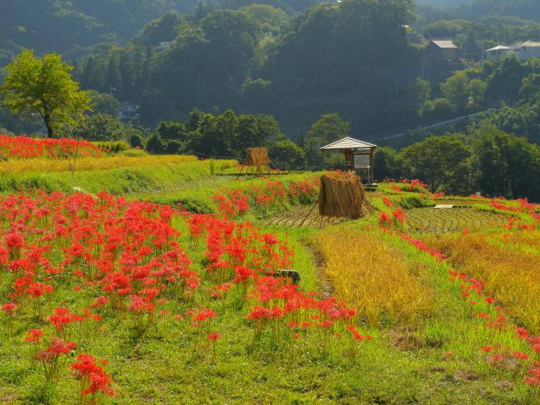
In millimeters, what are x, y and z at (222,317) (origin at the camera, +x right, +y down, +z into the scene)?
(-742, 1789, 8876)

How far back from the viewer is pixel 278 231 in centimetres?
1724

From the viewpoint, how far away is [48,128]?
36864 millimetres

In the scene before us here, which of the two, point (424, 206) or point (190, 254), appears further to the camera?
point (424, 206)

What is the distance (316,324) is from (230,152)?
52.4 m

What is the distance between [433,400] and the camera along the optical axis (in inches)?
260

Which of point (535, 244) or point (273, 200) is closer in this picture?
point (535, 244)

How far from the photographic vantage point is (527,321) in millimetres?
9799

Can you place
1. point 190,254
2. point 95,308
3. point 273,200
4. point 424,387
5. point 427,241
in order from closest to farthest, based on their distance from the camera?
point 424,387, point 95,308, point 190,254, point 427,241, point 273,200

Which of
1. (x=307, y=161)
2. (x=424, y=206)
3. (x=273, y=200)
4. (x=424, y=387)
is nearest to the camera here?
(x=424, y=387)

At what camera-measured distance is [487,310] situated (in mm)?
10012

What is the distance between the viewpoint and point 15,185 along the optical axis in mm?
16860

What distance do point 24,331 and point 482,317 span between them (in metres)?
6.97

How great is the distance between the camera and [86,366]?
17.7ft

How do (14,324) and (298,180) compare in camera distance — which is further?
(298,180)

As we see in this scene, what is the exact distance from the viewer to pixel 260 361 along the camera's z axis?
24.7ft

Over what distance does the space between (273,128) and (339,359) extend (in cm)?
6540

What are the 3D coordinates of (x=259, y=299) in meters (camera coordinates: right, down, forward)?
(-0.15, 1.38, 8.22)

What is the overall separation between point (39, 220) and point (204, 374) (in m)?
7.18

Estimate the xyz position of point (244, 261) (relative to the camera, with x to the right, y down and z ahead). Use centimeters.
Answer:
(-48, 114, 1107)

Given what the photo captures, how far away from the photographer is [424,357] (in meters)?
7.83

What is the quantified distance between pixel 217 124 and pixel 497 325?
5232 centimetres

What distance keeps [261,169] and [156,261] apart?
2299 cm
